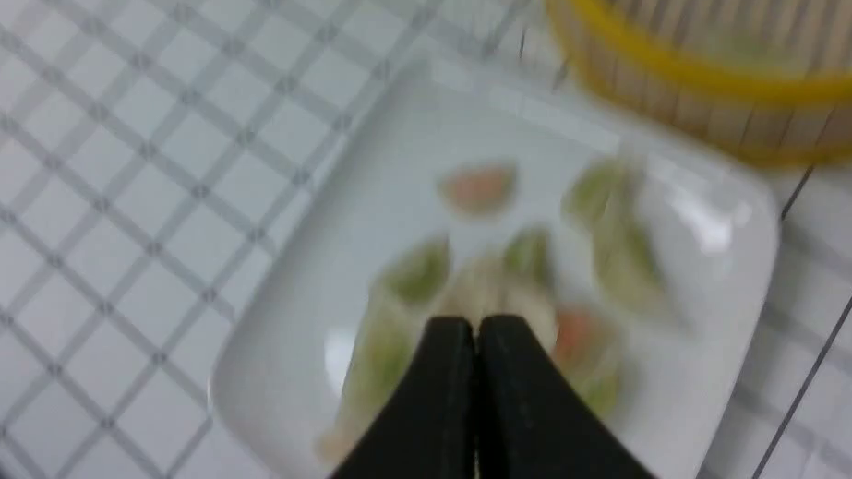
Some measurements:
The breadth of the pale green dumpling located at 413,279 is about 4 cm.
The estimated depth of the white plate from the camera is 50 cm.
